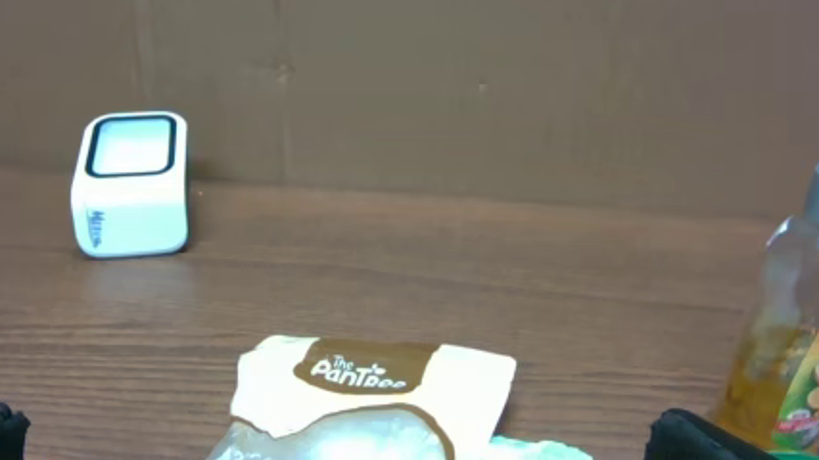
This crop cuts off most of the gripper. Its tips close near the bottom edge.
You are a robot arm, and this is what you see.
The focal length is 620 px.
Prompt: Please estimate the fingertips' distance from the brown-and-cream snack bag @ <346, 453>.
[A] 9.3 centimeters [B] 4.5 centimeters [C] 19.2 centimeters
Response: [C]

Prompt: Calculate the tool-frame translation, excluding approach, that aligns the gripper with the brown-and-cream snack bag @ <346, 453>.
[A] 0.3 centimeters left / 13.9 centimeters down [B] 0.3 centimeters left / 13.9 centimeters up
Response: [A]

